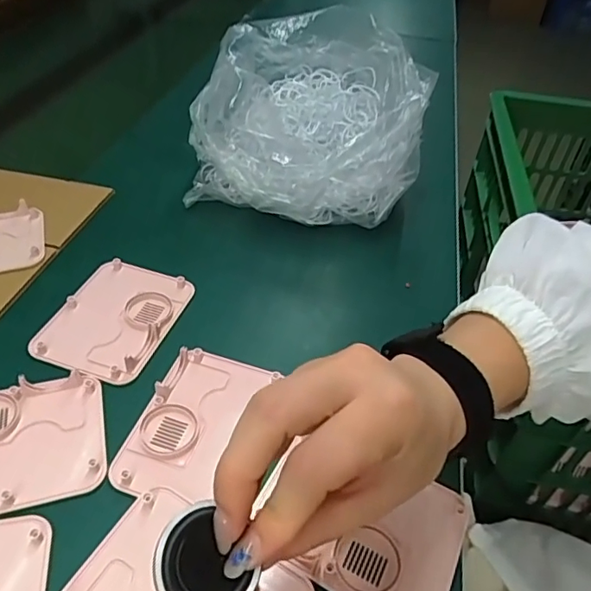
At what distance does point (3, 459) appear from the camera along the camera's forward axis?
358 mm

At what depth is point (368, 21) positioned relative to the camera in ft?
2.051

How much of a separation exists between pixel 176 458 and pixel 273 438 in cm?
20.5

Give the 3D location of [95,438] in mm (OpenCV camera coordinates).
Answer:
(-142, 101, 376)

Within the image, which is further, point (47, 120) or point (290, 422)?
point (47, 120)

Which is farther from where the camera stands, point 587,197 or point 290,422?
point 587,197

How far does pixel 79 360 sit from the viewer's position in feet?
1.386

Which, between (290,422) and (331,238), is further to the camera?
(331,238)

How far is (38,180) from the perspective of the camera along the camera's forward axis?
58.9cm

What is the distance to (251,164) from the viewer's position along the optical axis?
525 millimetres

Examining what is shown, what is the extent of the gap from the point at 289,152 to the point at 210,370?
0.798 ft

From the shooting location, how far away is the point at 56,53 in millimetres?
1031

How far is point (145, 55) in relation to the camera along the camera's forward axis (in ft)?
4.521

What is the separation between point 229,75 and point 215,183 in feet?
0.385

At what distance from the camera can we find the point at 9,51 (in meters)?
0.978

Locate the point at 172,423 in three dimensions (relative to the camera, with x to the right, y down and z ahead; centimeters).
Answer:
(-8.9, 9.3, 38.7)

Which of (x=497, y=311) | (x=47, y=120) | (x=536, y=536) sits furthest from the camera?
(x=47, y=120)

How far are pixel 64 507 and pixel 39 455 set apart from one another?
44 mm

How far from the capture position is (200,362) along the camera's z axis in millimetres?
432

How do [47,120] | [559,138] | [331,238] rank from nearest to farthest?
[331,238], [559,138], [47,120]

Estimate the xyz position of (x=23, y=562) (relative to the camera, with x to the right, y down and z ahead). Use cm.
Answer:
(-15.9, 15.7, 31.3)

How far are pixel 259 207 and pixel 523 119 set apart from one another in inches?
15.76

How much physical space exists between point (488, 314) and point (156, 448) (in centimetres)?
23.8
